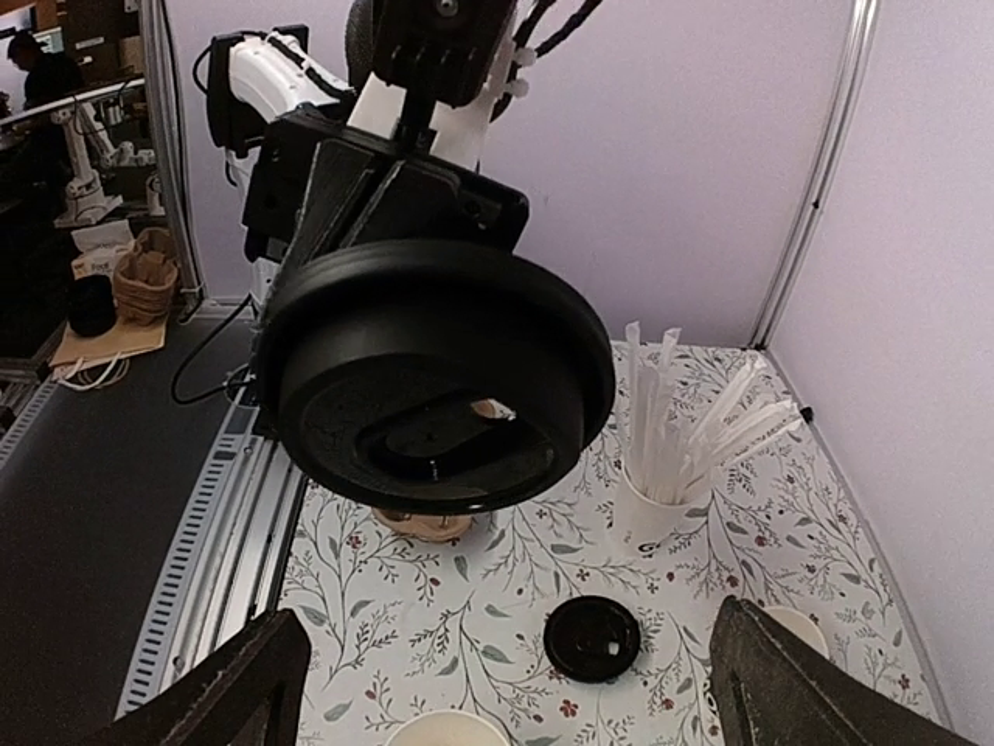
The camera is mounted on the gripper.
Measured against the black round lid @ (592, 633) and the cup @ (446, 726), the gripper tips sit closer to the cup.
